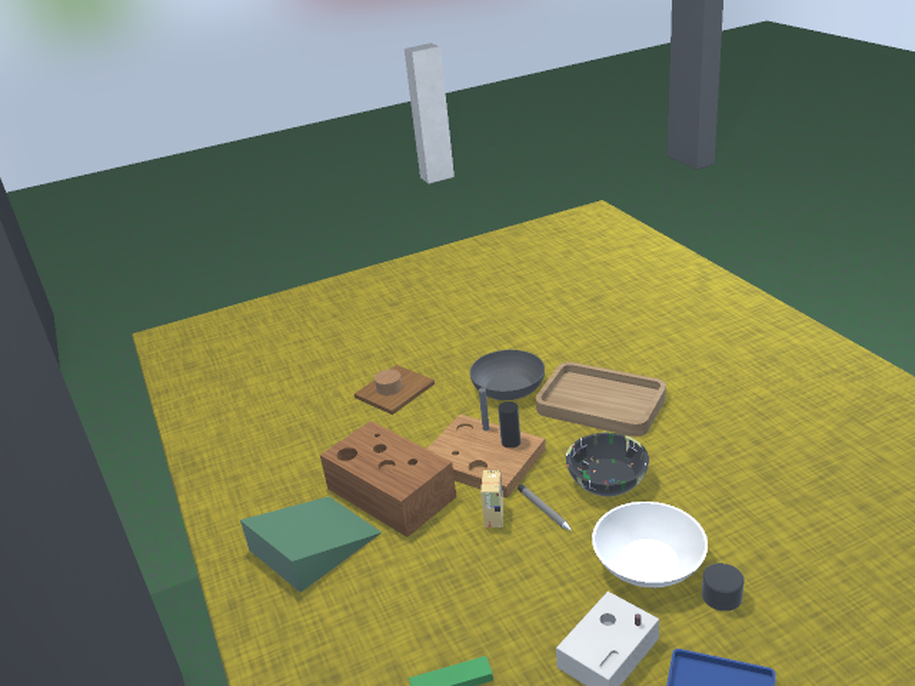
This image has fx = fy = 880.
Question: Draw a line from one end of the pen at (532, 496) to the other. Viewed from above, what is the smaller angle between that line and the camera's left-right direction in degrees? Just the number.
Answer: 57

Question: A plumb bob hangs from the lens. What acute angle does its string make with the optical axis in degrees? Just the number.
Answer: 59

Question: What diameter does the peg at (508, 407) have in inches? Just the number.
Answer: 1

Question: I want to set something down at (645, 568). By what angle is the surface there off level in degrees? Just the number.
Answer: 0

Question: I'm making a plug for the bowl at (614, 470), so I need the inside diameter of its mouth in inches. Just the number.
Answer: 4

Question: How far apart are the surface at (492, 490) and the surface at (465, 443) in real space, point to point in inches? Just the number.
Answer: 6

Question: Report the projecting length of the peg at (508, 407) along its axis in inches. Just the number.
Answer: 2

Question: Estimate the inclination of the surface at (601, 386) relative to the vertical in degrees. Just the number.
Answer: 89

